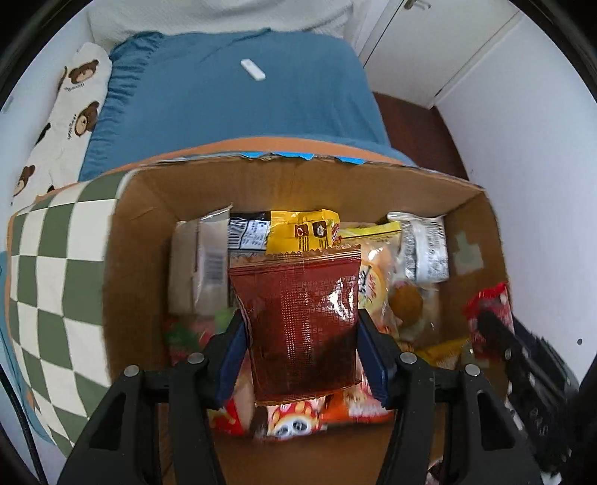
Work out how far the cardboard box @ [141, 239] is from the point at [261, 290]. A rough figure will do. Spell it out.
Twelve centimetres.
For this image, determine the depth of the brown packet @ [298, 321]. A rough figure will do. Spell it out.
Ten centimetres.
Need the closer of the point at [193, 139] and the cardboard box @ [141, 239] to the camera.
The cardboard box @ [141, 239].
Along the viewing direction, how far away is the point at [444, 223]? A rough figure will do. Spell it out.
Twenty-five centimetres.
